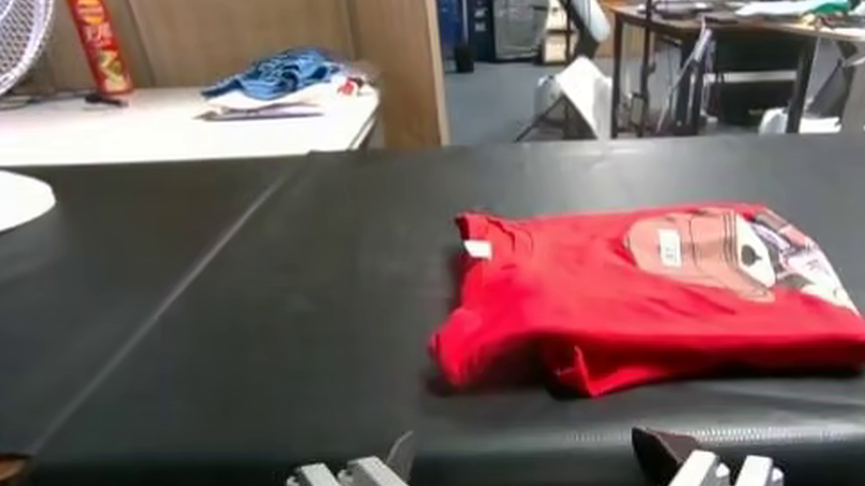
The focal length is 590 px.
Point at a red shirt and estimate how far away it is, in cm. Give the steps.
Position in the image: (648, 295)
Edges: (458, 307), (844, 293)
Apparent span = sqrt((844 - 458)**2 + (307 - 293)**2) = 386 px
True span ~ 25.7 cm
Depth = focal length * true span / apparent span = 590 * 25.7 / 386 = 39.3 cm
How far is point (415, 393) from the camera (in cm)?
35.0
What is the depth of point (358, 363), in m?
0.379
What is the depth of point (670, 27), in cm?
224.6
